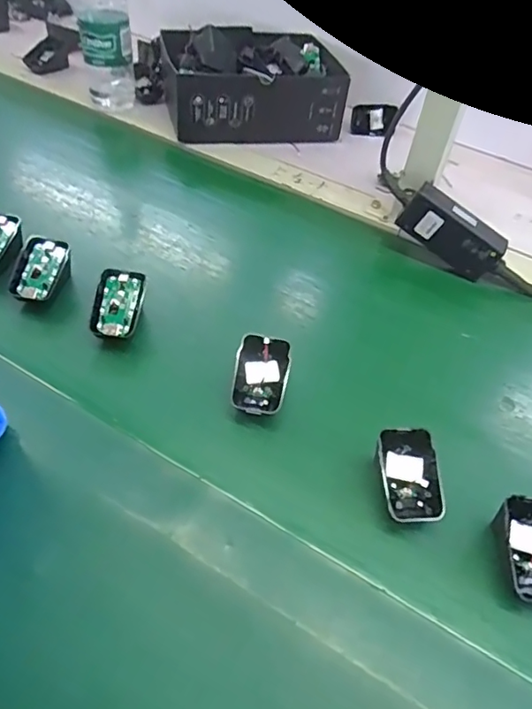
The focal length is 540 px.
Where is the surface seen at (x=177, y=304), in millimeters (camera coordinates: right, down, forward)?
(-92, -51, 555)

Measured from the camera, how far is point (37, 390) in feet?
1.369

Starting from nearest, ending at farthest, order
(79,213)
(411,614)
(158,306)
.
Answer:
(411,614) < (158,306) < (79,213)

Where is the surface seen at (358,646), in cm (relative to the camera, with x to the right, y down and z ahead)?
(5.9, 18.6, 34.3)

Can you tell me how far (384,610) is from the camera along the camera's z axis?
363 millimetres

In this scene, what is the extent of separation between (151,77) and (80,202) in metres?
0.327

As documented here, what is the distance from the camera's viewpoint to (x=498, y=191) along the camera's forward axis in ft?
2.512

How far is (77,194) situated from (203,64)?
277mm

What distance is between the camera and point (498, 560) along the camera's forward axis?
1.303ft

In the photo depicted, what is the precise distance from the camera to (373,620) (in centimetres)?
35.7

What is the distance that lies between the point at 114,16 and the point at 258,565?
2.373 feet

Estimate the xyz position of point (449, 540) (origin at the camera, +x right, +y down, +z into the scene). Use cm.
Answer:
(13.8, 14.0, 40.5)

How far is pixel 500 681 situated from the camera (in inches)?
13.53

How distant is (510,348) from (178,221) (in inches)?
16.64

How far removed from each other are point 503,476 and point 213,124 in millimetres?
580

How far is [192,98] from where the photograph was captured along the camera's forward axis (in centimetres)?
72.0

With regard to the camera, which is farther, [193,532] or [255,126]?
[255,126]

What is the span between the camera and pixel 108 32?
0.731 metres

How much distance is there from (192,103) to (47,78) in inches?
13.49

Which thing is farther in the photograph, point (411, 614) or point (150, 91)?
point (150, 91)

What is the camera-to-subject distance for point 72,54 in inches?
35.62

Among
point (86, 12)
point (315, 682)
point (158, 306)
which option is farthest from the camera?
point (86, 12)

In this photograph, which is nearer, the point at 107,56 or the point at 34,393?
the point at 34,393
